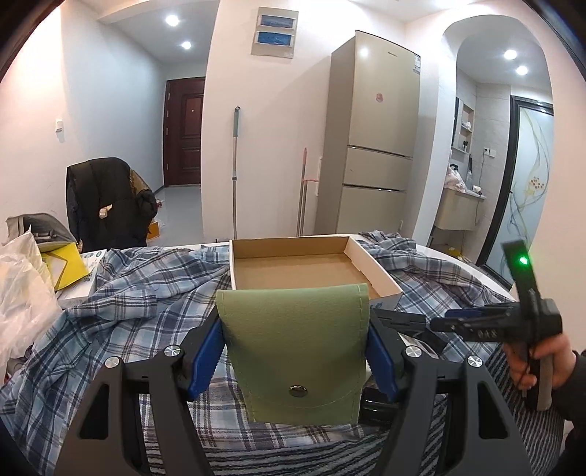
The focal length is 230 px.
Question: From the camera, how far is the surface at (190, 139) in cm? Round it. Leave out the unit.
Answer: 354

Question: What is the direct line distance between the surface at (129, 283) and the green pouch at (293, 344) in cm? Round it. Leave out the unit.
Answer: 31

Question: Which would the camera see as farther away: the cardboard tray at (374, 264) or the green pouch at (293, 344)?
Answer: cardboard tray

Question: At what distance from the camera does the blue plaid cloth at (128, 304) appear in cm? Round it. Leave out the unit.
Answer: 23

Question: Which is the closer of the two, the surface at (126, 121) or the surface at (129, 283)?
Answer: surface at (129, 283)

Question: Out of the surface at (435, 274) and the surface at (236, 162), which one is the farther away?
Answer: surface at (236, 162)

Question: The surface at (283, 106) is how far from the camera in cm? Round it. Leave out the unit.
Answer: 145

Question: Quick one: depth of the surface at (460, 322) in cm? Round it. Leave out the unit.
Answer: 19

